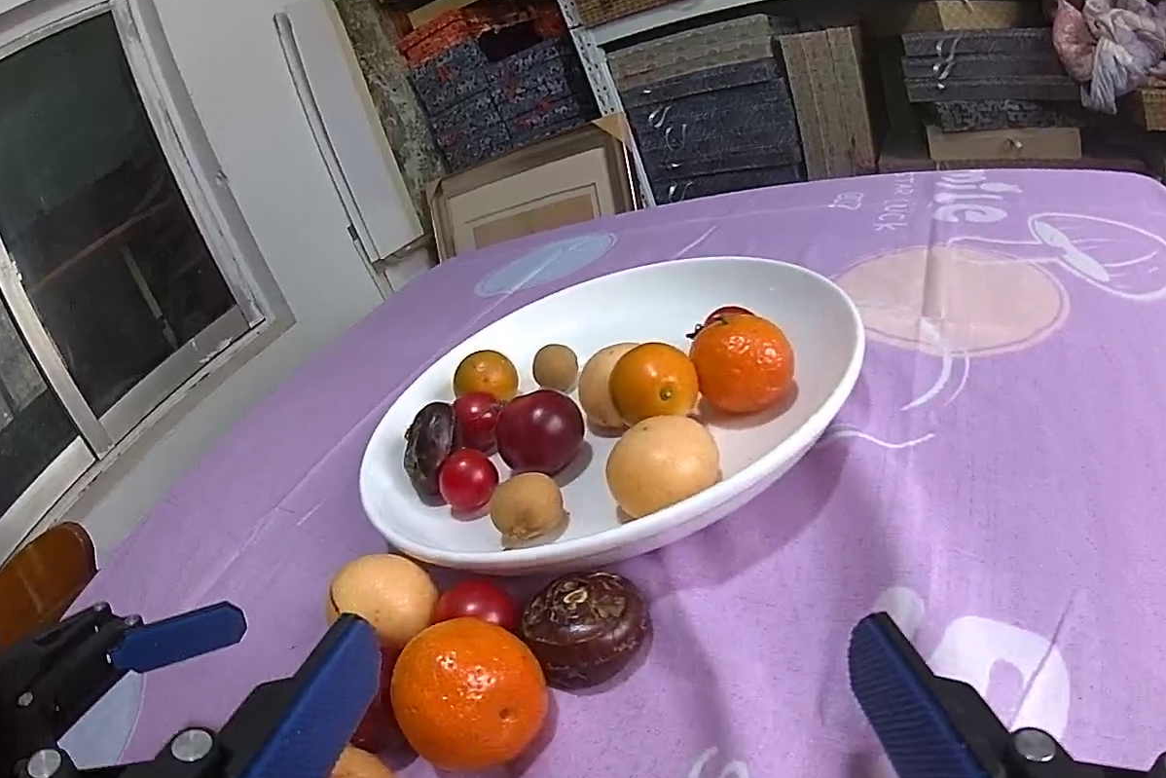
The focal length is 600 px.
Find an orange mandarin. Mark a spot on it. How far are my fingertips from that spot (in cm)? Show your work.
Where the fingertips would meet: at (618, 621), depth ≈ 12.9 cm
Orange mandarin: at (740, 361), depth ≈ 24.6 cm
Ahead = object depth − fingertip depth = 24.6 − 12.9 = 11.7 cm
Right of the fingertips ≈ 5.2 cm
Down from the fingertips ≈ -7.6 cm
Total distance = √(ahead² + right² + down²) = √(11.7² + 5.2² + (-7.6)²) = 14.9 cm
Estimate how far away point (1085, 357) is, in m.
0.226
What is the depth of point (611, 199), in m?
1.331
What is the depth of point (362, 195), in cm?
145.4
